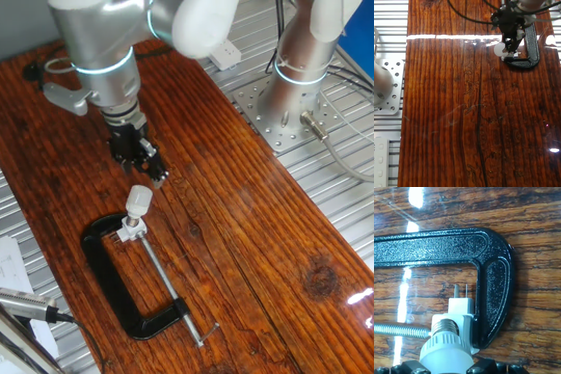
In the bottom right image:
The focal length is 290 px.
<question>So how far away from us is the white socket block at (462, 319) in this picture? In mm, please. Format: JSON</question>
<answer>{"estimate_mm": 301}</answer>
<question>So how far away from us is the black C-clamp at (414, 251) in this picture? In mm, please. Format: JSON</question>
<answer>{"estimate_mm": 367}</answer>
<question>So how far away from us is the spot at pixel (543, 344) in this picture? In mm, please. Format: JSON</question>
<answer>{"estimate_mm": 309}</answer>
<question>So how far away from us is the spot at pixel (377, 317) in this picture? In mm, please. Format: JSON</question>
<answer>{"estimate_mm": 397}</answer>
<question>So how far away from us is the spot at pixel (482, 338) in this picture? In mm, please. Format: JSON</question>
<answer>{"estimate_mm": 314}</answer>
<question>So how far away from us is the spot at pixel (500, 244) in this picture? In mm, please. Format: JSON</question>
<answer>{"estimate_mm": 324}</answer>
